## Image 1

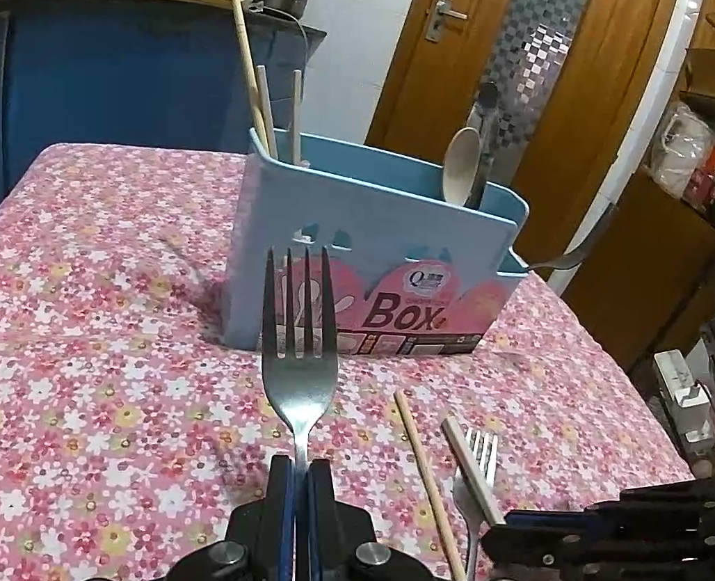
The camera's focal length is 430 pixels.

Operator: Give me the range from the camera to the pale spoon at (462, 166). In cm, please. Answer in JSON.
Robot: {"answer_cm": 27.0}
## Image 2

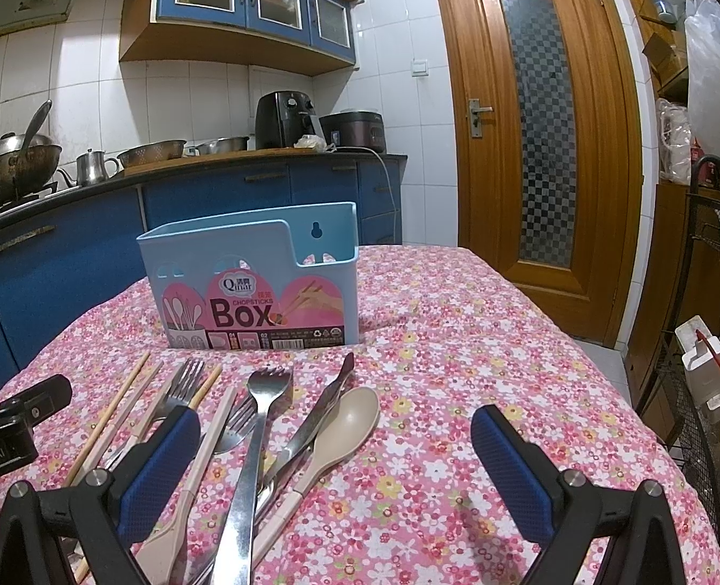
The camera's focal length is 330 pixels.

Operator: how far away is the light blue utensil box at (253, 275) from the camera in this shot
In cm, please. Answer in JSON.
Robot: {"answer_cm": 24.7}
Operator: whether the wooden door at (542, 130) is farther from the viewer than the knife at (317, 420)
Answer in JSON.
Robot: {"answer": true}
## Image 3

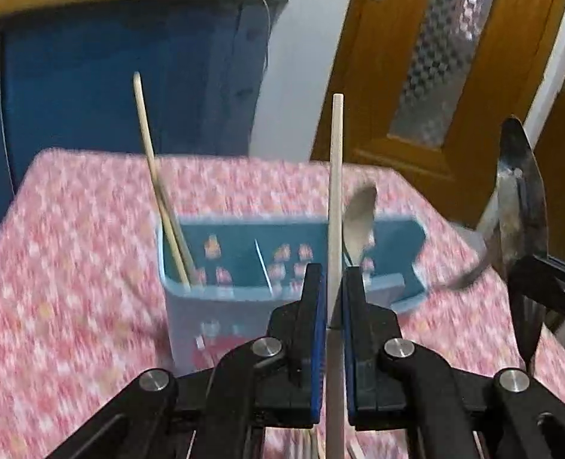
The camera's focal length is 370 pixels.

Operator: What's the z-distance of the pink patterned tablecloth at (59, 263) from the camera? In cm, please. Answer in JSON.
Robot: {"answer_cm": 30.6}
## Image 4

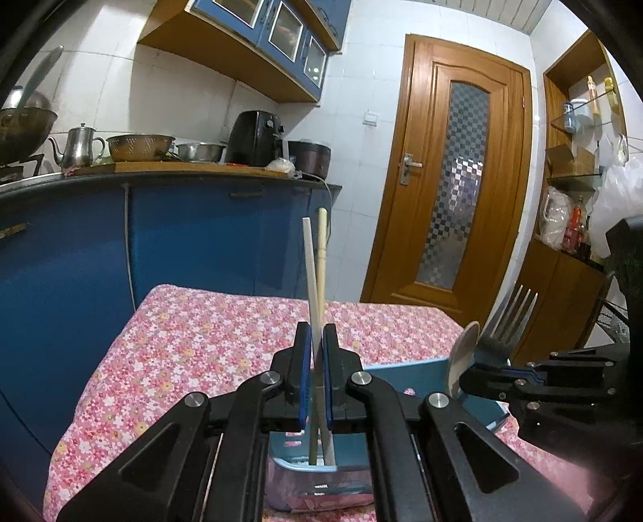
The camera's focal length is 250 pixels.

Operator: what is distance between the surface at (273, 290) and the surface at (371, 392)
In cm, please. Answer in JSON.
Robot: {"answer_cm": 98.8}
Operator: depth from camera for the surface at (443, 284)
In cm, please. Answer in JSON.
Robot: {"answer_cm": 139.9}
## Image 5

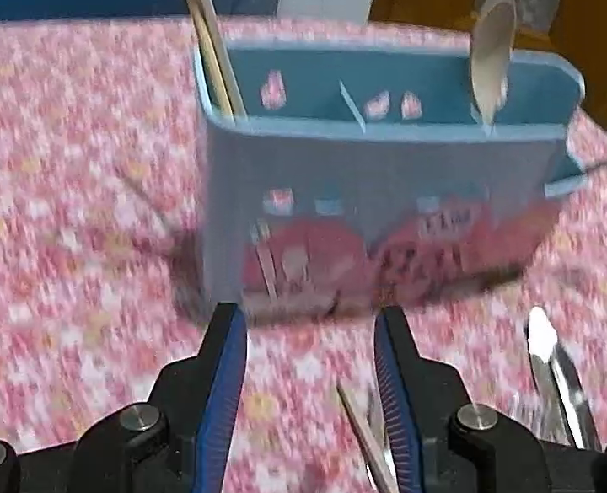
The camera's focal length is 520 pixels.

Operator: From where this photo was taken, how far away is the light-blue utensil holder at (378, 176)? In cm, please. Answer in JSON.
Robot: {"answer_cm": 18.5}
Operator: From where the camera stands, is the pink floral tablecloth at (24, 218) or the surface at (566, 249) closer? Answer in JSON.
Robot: {"answer": "pink floral tablecloth at (24, 218)"}
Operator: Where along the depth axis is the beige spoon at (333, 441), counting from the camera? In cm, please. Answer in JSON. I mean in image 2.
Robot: {"answer_cm": 16.4}
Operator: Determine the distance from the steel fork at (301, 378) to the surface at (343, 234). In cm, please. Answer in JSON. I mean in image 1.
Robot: {"answer_cm": 9.6}
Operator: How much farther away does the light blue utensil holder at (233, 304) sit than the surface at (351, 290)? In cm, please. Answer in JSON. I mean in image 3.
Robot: {"answer_cm": 8.9}
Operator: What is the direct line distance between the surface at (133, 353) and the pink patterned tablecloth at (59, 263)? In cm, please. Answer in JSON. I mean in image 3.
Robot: {"answer_cm": 12.2}
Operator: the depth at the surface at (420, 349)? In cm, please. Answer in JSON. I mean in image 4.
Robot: {"answer_cm": 34.2}
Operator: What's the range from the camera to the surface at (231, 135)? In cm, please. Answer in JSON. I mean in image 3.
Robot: {"answer_cm": 143.8}
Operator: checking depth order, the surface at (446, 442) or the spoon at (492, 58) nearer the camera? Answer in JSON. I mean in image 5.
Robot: {"answer": "surface at (446, 442)"}
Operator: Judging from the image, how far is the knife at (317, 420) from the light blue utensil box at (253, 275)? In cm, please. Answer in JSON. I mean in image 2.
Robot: {"answer_cm": 12.6}
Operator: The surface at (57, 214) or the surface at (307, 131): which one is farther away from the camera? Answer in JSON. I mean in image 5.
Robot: {"answer": "surface at (57, 214)"}
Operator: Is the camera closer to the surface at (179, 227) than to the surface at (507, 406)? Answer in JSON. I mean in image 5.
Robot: {"answer": false}
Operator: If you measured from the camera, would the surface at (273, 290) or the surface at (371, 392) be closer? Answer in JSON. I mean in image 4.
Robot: {"answer": "surface at (371, 392)"}
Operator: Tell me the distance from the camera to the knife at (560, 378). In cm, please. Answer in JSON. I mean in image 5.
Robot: {"answer_cm": 23.0}
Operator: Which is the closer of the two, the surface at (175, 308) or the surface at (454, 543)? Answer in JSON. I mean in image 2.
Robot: {"answer": "surface at (454, 543)"}
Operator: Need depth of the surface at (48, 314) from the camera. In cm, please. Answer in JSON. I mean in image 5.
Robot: {"answer_cm": 22.0}
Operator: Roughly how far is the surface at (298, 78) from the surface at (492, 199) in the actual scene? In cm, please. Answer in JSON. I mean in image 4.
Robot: {"answer_cm": 126.5}
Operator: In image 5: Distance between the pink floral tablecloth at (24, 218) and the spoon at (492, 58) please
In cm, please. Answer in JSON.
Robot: {"answer_cm": 25.4}
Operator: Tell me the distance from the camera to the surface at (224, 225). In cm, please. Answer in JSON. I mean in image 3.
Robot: {"answer_cm": 24.2}
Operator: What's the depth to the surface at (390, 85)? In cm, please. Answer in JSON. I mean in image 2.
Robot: {"answer_cm": 142.2}
